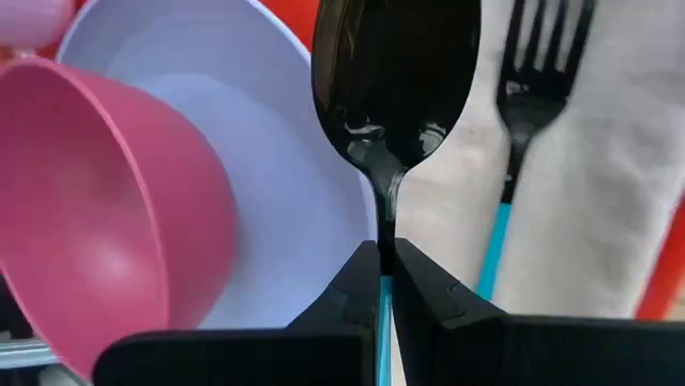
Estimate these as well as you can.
- Which is closer to where the photo was taken from, point (405, 87) or point (44, 157)?
- Point (405, 87)
- How much distance separates the camera from point (339, 108)? In inches, please. Roughly is fine.
- Roughly 4 inches
- What's the as-the-crow-flies distance from point (416, 161) to point (339, 108)? In inches, please. Roughly is fine.
- Roughly 1 inch
- Please estimate how far point (294, 162) lies from point (663, 95). In inches, please. Roughly is fine.
- Roughly 6 inches
